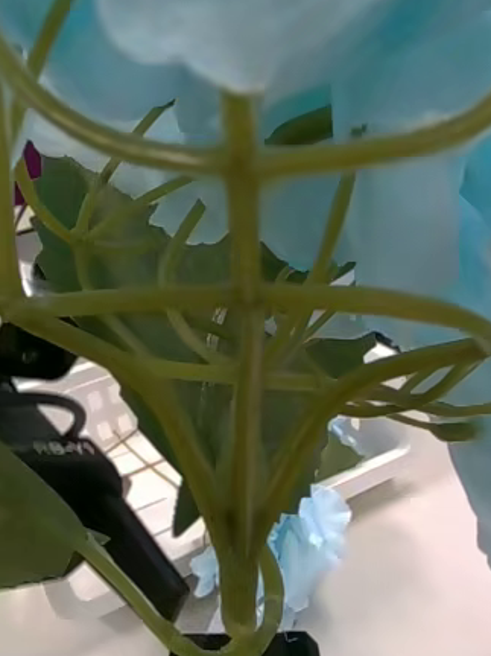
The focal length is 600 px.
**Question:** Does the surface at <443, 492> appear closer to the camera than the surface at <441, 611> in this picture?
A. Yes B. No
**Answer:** B

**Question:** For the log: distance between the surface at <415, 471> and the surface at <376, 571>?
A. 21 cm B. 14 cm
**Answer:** B

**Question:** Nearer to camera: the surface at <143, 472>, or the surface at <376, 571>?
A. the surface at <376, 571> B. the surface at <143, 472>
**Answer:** A

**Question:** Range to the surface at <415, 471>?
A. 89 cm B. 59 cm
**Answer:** B

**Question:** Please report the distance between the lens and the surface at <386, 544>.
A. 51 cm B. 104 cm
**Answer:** A

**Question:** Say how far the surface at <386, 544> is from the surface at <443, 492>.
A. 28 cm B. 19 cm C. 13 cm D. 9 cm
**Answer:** D

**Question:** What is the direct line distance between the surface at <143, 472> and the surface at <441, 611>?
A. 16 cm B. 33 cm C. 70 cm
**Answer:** B

